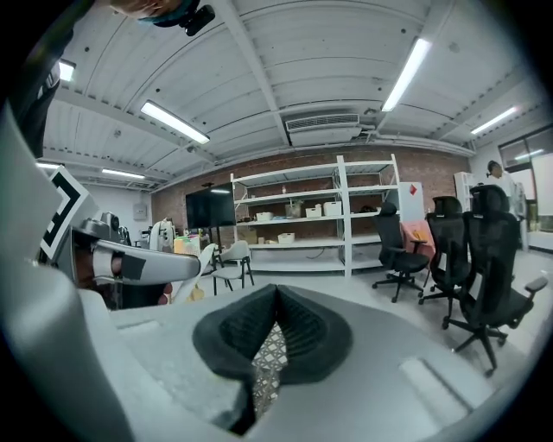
The camera is separated from the surface at column 386, row 249 by 1.24 meters.
The z-distance from the camera to the surface at column 221, row 280 is 2.16 meters.
The surface at column 335, row 239 is at a depth of 2.24 meters.
